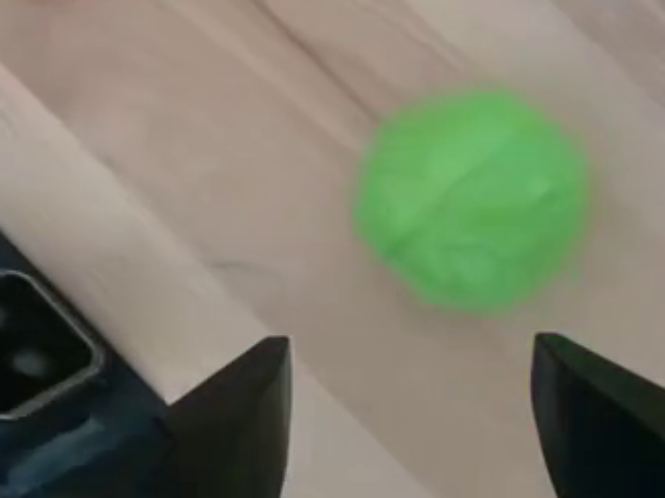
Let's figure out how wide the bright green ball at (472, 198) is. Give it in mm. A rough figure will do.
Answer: 47 mm.
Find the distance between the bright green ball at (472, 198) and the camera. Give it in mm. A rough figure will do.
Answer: 131 mm.
